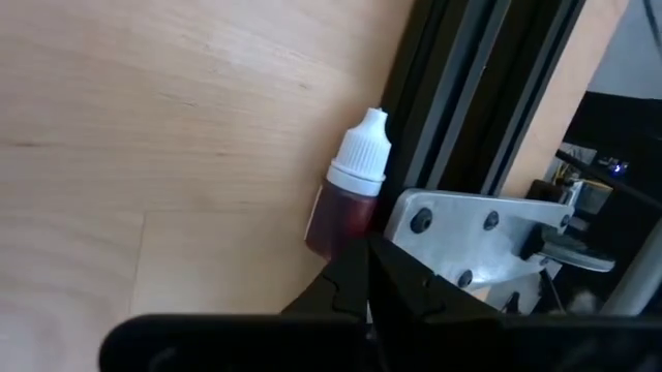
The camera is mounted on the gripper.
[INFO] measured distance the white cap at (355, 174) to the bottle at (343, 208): 12 mm
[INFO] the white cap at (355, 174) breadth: 16 mm
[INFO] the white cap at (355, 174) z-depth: 107 mm
